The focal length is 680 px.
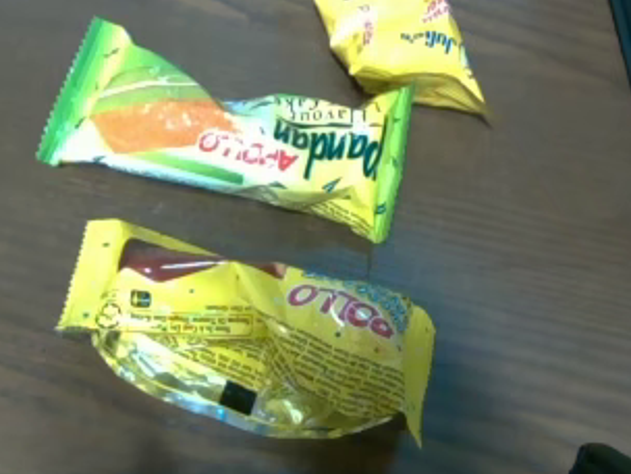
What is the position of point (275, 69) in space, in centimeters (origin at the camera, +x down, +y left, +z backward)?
(-6.8, 1.7, -27.4)

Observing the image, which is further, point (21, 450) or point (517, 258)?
point (517, 258)

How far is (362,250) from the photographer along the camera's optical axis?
0.771ft

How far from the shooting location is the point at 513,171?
26.7 cm

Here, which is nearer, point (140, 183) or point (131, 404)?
point (131, 404)

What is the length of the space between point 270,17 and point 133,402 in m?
0.177

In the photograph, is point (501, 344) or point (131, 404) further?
point (501, 344)

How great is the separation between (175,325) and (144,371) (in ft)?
0.059

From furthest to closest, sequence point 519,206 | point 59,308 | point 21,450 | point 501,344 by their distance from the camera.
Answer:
point 519,206, point 501,344, point 59,308, point 21,450

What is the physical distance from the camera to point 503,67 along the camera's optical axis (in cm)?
29.9

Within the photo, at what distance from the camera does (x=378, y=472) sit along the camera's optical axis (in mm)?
196

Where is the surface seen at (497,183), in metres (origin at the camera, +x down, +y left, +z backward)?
(-0.020, -0.068, -0.263)

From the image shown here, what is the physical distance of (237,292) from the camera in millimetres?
188

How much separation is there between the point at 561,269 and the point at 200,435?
139 millimetres

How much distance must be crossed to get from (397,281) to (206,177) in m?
0.073

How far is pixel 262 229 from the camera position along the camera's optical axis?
232 mm

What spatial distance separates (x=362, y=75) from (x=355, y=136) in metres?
0.042

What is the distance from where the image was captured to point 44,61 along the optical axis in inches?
10.07

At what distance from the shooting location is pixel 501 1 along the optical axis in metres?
0.324

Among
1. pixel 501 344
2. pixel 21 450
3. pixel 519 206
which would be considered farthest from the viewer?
pixel 519 206

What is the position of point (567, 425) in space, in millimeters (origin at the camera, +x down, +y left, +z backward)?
(58, -77, -215)

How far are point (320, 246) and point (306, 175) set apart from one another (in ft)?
0.084

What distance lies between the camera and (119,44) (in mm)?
234
